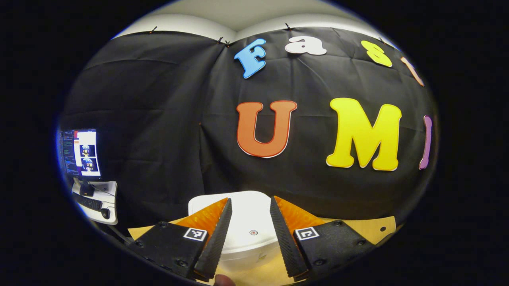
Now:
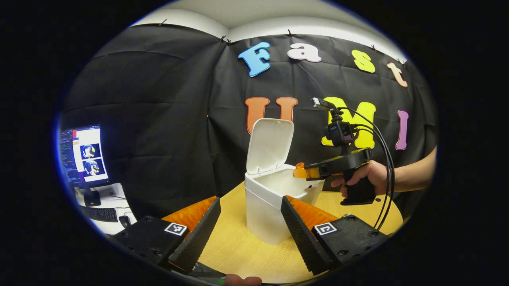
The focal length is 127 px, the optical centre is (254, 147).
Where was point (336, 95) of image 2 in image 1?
[348, 95]
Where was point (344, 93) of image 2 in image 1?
[359, 92]
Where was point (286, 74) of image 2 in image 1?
[283, 72]
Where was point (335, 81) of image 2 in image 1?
[345, 77]
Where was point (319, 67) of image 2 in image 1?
[324, 61]
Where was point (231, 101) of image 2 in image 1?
[223, 107]
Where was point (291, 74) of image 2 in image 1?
[290, 72]
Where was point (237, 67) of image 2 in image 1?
[233, 69]
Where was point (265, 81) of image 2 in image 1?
[259, 83]
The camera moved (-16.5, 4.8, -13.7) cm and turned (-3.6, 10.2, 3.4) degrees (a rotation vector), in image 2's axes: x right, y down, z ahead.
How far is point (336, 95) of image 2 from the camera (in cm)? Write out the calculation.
In image 1: (348, 95)
Lens distortion: too large to triangulate
Depth ≈ 54.8 cm
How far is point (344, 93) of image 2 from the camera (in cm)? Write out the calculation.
In image 1: (359, 92)
Lens distortion: too large to triangulate
Depth ≈ 52.4 cm
